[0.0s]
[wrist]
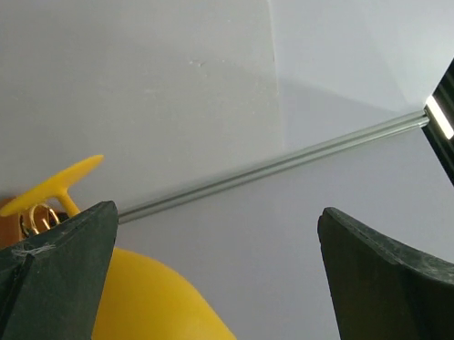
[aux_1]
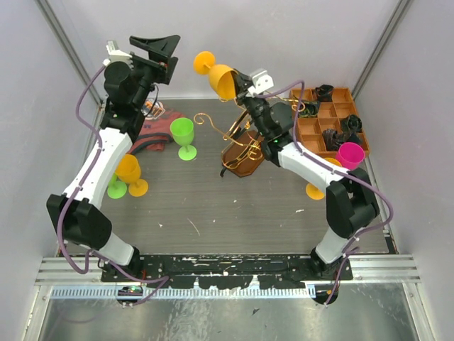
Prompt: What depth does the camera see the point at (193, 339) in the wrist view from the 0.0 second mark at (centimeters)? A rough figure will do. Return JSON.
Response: {"estimate_cm": 22}

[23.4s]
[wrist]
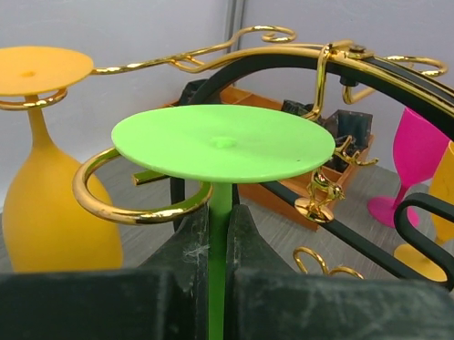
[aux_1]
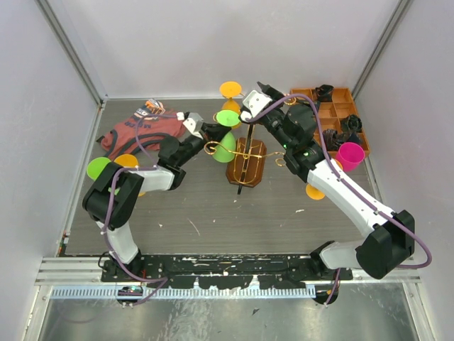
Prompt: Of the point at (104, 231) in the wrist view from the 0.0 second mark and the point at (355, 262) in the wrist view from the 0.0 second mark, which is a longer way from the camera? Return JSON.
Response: {"estimate": "point at (104, 231) in the wrist view from the 0.0 second mark"}

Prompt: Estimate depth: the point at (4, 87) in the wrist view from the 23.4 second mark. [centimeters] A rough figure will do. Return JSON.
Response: {"estimate_cm": 18}

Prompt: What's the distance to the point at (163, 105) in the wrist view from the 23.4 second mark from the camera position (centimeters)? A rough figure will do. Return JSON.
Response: {"estimate_cm": 68}

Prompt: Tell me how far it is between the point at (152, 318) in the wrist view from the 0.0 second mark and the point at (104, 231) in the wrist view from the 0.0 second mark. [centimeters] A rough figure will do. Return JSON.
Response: {"estimate_cm": 11}

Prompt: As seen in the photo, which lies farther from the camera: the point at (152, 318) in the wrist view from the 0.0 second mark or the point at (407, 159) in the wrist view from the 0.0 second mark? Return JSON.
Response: {"estimate": "point at (407, 159) in the wrist view from the 0.0 second mark"}

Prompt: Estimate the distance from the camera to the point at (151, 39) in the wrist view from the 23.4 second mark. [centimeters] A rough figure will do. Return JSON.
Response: {"estimate_cm": 59}

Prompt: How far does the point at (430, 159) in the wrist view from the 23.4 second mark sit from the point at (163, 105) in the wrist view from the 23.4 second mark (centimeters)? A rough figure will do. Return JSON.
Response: {"estimate_cm": 46}

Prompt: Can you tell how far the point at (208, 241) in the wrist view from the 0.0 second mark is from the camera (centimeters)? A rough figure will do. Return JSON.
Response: {"estimate_cm": 89}

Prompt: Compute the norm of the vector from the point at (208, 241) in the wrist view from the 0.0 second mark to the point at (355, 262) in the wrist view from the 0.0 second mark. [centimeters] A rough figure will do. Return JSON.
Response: {"estimate_cm": 80}

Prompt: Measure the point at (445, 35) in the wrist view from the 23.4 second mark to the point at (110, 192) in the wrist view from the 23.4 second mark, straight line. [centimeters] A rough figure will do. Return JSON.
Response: {"estimate_cm": 58}

